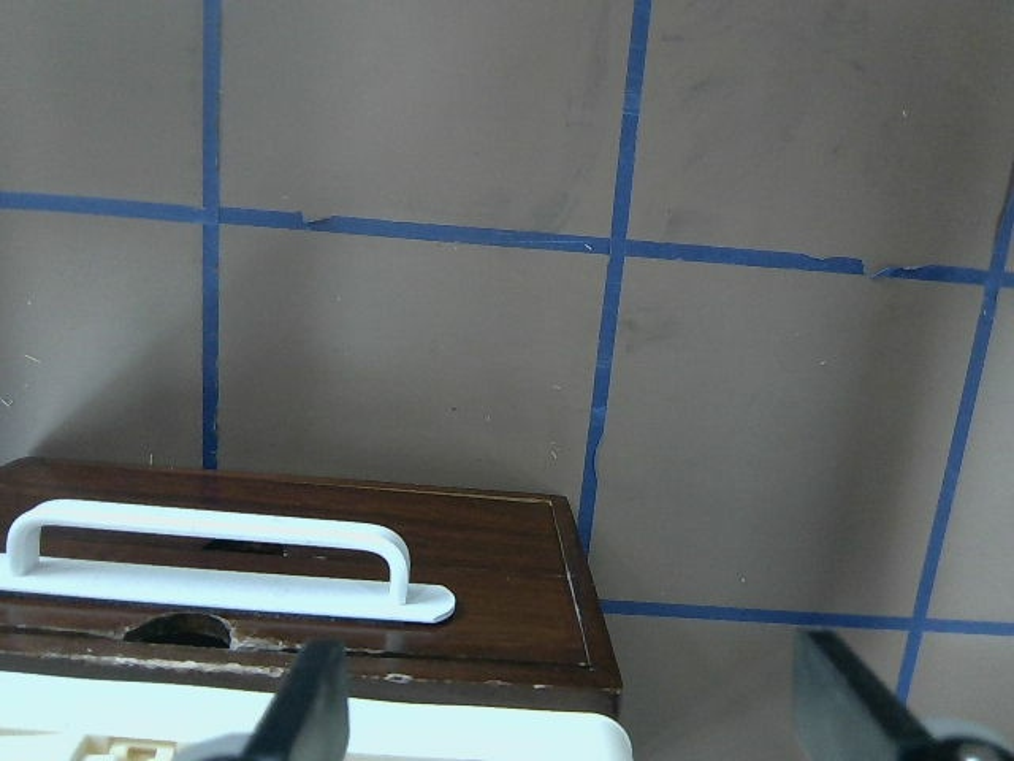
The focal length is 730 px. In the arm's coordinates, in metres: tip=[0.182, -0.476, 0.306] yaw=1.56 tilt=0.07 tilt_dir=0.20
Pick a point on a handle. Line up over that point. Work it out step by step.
Handle: at (75, 514)
Spot straight below the gripper: (523, 396)
Error right in the picture: about -0.191 m
Error up in the picture: about -0.015 m
Picture right, in the arm's axes = (cos(yaw), sin(yaw)) = (cos(1.56), sin(1.56)) = (0.011, 1.000)
Picture up, in the arm's axes = (-sin(yaw), cos(yaw)) = (-1.000, 0.011)
Move = error right * picture right + error up * picture up = -0.191 * (0.011, 1.000) + (-0.015) * (-1.000, 0.011) = (0.013, -0.191) m
New position = tip + move = (0.182, -0.476) + (0.013, -0.191) = (0.195, -0.667) m
Distance to move = sqrt(0.013^2 + (-0.191)^2) = 0.191 m
Lined up before the move (within 0.02 m)? 0.191 >= 0.02, so no
